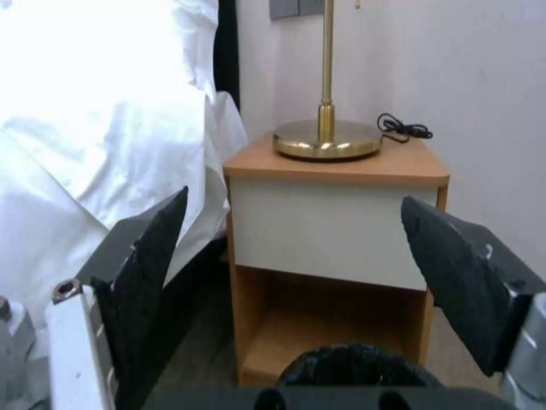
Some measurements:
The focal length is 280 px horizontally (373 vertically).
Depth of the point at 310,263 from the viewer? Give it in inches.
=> approx. 20.9 inches
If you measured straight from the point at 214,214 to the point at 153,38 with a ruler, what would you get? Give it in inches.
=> approx. 14.1 inches
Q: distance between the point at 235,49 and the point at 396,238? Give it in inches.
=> approx. 25.0 inches
